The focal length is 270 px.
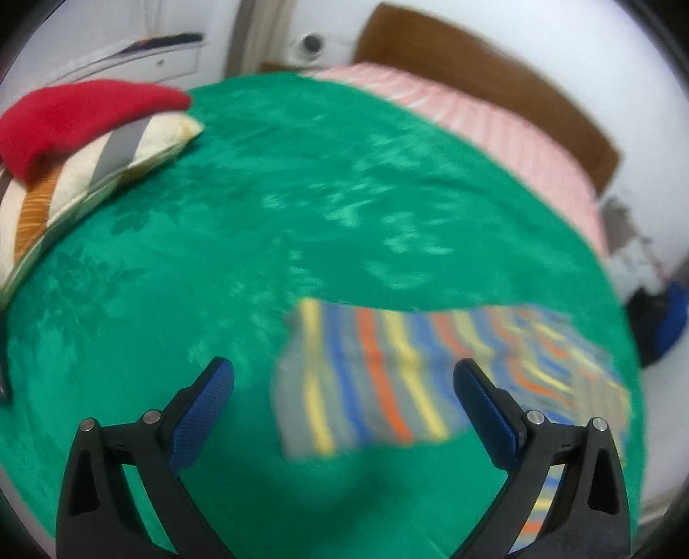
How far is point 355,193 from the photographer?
1.017 feet

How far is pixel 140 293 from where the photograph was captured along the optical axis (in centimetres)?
16.0

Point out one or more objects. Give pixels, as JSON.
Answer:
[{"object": "striped pillow", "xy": [86, 171]}]

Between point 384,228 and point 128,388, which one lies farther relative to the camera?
point 384,228

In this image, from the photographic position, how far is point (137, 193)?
213 mm

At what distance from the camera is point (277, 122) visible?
382mm

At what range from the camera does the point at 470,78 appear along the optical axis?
1.04 meters

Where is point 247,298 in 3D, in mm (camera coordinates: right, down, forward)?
(-69, 10, 190)

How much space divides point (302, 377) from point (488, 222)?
1.306ft

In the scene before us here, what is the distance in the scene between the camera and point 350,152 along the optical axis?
37.8cm

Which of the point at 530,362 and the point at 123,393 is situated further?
the point at 530,362

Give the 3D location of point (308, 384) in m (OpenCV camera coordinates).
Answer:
(-0.021, 0.064, 0.163)

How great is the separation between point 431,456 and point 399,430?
3.5cm

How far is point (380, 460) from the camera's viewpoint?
149 millimetres

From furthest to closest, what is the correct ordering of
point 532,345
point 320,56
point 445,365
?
point 320,56 > point 532,345 > point 445,365

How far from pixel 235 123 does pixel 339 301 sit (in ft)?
1.14

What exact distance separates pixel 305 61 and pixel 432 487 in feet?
6.67

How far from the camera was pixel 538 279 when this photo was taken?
35.4 cm
